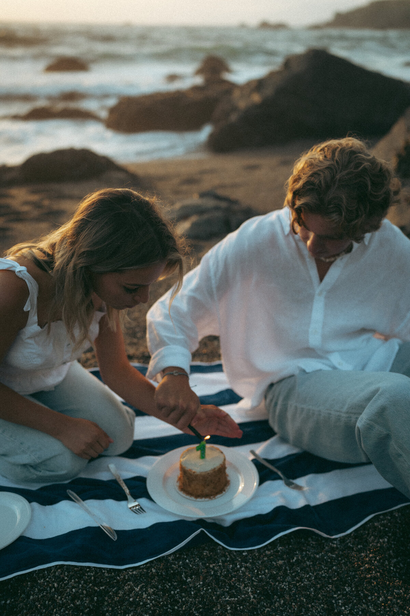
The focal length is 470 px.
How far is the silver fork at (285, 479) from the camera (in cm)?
215.8
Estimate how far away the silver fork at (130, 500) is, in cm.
197.6
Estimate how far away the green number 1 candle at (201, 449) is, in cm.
200.8
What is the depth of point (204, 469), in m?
1.96
